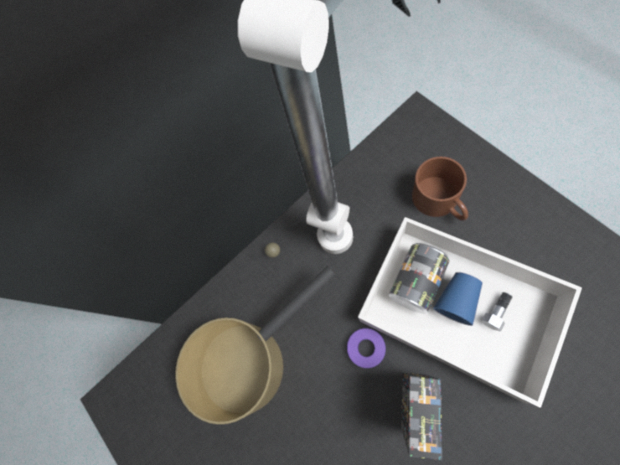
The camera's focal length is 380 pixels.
Looking through the camera, the mug at 440,185 is about 0.781 m away.
In this image, the depth of the pot at 236,362 is roughly 0.740 m.
In camera coordinates, the ball at 272,250 has a depth of 0.773 m.
The image puts point 441,138 at a depth of 0.818 m.
